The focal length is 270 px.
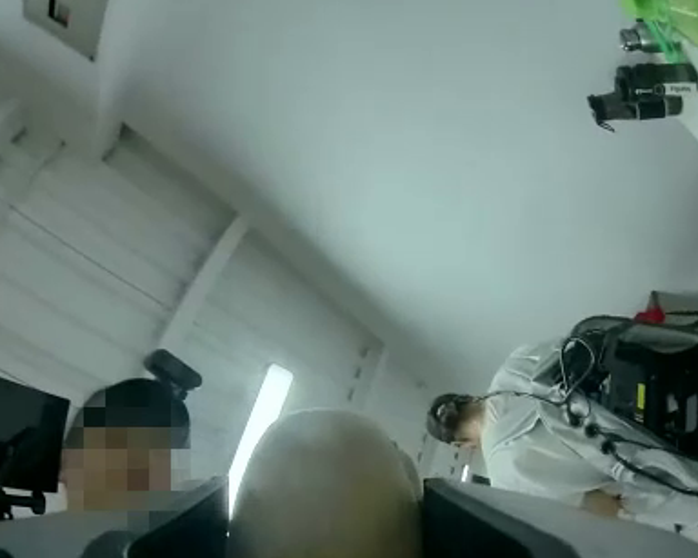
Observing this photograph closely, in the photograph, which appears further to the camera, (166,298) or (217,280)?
(217,280)

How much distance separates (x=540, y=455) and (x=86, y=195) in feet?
7.20

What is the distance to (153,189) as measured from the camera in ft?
4.78

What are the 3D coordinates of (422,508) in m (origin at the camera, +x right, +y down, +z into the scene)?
(0.027, 0.074, 0.069)

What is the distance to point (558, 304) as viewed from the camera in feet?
4.61

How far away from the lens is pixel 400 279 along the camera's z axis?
1754 millimetres

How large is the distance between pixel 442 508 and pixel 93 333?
1.72m

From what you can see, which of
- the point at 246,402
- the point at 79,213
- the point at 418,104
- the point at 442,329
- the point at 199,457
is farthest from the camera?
the point at 442,329

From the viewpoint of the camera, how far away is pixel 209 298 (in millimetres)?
1608

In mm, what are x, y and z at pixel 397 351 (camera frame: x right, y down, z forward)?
(509, 738, 2753)

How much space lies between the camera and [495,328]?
5.980 feet

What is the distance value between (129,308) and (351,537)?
1708 millimetres

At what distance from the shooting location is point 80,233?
1122 millimetres

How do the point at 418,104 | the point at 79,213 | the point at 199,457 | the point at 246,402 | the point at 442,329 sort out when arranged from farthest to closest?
1. the point at 442,329
2. the point at 246,402
3. the point at 199,457
4. the point at 79,213
5. the point at 418,104

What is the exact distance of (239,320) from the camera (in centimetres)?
172.4

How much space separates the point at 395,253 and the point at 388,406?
1917 mm

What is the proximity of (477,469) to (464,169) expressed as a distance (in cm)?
463.5

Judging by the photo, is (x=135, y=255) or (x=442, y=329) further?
(x=442, y=329)

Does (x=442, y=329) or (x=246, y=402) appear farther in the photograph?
(x=442, y=329)

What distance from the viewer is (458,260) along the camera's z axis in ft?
4.79

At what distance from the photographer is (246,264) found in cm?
183.4

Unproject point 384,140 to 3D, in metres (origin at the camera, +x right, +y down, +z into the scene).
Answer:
(0.141, -0.541, 1.064)

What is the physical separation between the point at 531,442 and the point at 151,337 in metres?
1.75
